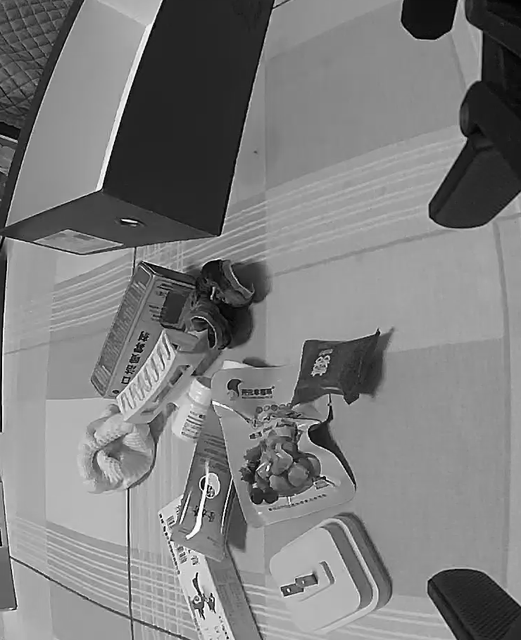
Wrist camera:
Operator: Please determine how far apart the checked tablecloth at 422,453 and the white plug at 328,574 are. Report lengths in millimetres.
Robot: 90
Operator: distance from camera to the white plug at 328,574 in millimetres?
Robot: 274
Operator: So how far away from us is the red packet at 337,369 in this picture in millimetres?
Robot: 305
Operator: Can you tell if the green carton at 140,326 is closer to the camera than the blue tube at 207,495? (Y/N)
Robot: N
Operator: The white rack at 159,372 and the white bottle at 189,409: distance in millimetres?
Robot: 37
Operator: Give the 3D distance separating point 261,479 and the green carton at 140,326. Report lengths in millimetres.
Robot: 158
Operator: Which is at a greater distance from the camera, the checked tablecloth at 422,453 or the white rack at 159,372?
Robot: white rack
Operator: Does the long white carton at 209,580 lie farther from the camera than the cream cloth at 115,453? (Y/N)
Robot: N
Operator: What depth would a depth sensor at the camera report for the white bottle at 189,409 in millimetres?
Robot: 386
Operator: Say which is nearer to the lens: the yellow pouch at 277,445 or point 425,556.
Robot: point 425,556
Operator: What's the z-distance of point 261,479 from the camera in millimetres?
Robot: 337
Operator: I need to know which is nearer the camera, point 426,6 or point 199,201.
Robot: point 426,6
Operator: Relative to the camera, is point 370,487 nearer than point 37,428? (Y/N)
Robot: Y
